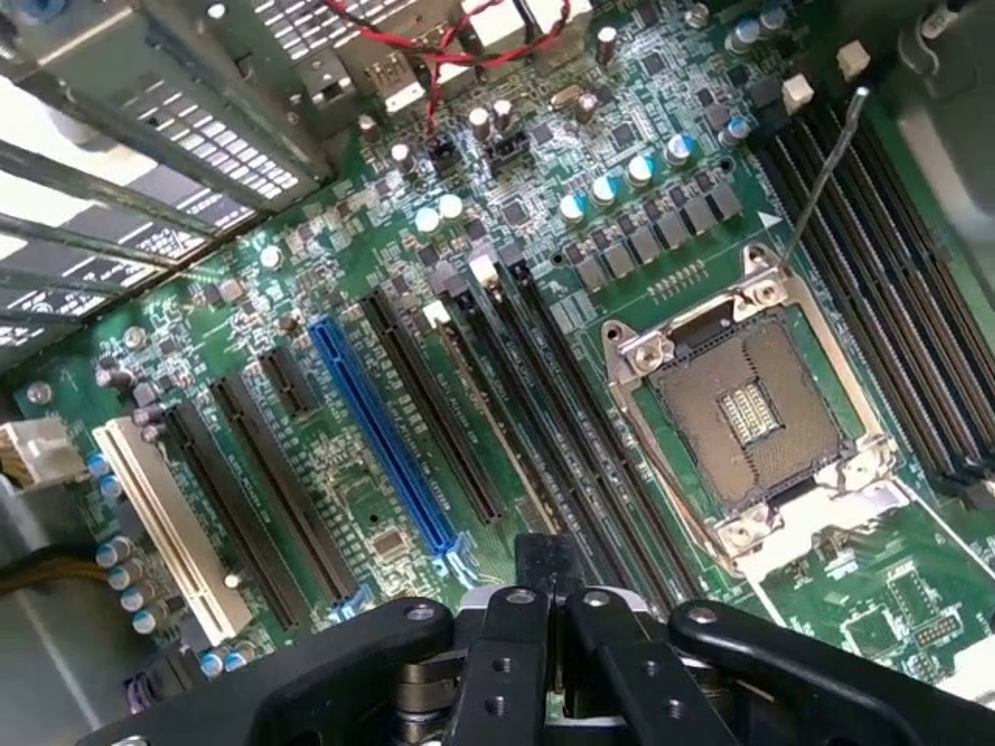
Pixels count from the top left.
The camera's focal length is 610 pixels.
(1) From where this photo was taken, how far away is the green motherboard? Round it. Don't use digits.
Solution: Twenty-one centimetres.
